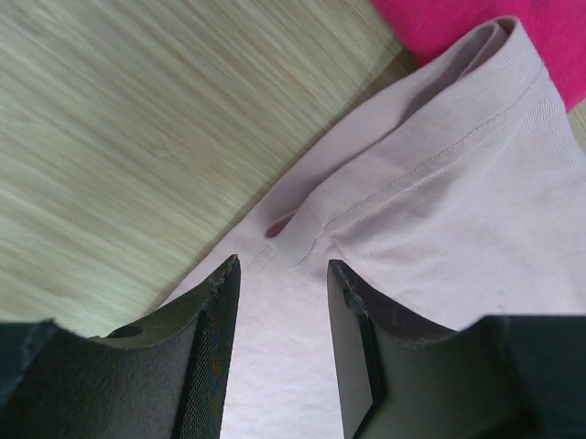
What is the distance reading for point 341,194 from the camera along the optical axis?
162 millimetres

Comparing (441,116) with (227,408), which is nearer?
(441,116)

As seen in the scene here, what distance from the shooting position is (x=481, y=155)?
14.4cm

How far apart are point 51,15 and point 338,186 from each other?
0.405ft

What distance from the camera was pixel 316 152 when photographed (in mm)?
160

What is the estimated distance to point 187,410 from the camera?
0.223 feet

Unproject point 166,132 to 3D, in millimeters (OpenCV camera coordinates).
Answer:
(-52, -37, 147)

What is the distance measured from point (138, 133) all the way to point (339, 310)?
0.105 m

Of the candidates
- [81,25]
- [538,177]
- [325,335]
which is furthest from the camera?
[325,335]

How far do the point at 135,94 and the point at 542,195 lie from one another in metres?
0.195

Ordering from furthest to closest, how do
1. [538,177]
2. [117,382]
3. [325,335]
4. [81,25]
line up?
[325,335] → [538,177] → [81,25] → [117,382]

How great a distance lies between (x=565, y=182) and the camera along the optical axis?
0.176 meters

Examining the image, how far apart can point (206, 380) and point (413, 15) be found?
5.23 inches

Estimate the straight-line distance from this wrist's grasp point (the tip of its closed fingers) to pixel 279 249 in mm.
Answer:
14

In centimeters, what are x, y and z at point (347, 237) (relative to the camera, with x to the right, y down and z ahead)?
(2.5, 0.7, 16.8)

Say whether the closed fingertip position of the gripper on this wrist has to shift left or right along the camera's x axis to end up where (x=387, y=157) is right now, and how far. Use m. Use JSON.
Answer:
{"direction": "right", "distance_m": 0.044}

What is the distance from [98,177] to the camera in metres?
0.151

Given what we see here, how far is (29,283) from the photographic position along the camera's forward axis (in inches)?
6.63

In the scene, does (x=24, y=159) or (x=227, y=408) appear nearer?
(x=24, y=159)

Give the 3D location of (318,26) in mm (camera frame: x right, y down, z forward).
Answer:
(9, -75, 138)

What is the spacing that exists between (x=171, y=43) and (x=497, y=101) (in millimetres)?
123

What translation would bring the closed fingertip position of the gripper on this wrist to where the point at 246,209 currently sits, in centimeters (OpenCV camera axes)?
(-1.9, -2.4, 1.9)

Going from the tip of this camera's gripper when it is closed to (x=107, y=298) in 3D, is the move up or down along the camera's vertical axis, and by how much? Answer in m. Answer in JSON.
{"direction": "down", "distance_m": 0.021}

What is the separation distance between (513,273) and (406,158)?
0.111 m

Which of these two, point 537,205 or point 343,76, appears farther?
point 537,205

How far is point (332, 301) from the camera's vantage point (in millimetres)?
129

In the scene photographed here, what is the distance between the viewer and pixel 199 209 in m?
0.165
